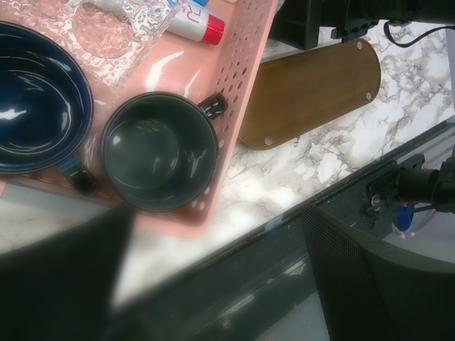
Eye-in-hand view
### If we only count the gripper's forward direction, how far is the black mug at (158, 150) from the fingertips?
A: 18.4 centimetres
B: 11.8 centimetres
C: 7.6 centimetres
B

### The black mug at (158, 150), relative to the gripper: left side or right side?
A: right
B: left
B

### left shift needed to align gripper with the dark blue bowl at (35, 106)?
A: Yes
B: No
A

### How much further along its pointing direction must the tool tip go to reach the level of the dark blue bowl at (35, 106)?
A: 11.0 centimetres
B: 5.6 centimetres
A

